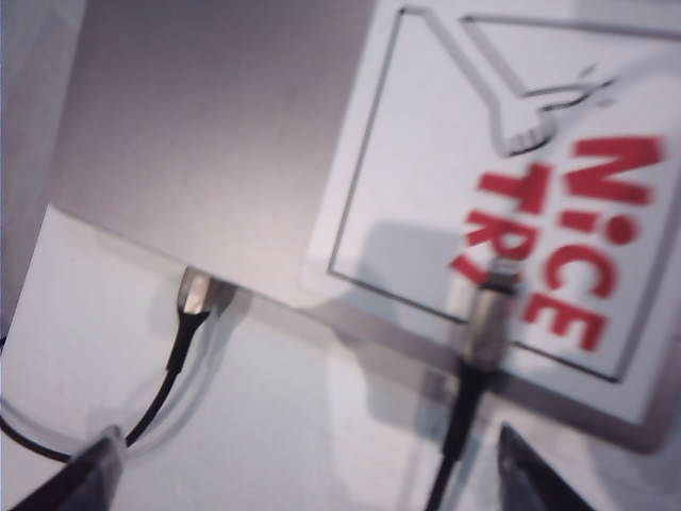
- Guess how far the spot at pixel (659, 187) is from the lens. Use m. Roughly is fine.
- 0.10 m
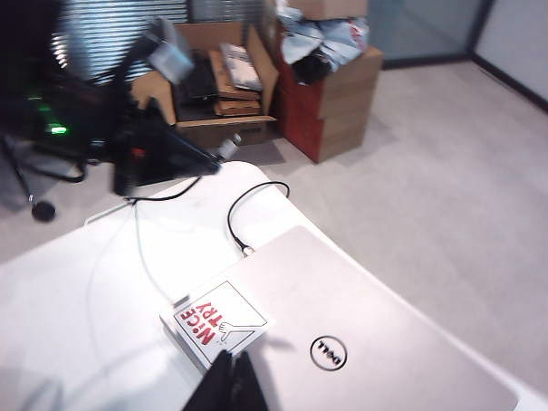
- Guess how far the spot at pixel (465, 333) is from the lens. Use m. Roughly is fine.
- 1.25 m
